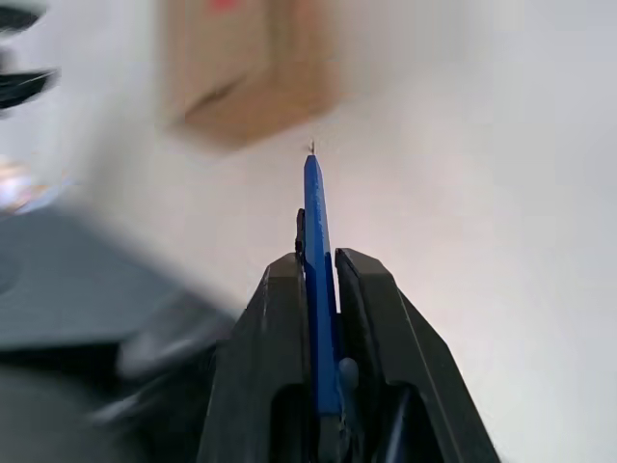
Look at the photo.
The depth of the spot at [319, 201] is 10.4 cm.
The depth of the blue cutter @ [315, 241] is 8.9 cm.
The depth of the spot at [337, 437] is 6.1 cm.
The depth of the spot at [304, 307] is 6.9 cm.
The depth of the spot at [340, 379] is 6.5 cm.
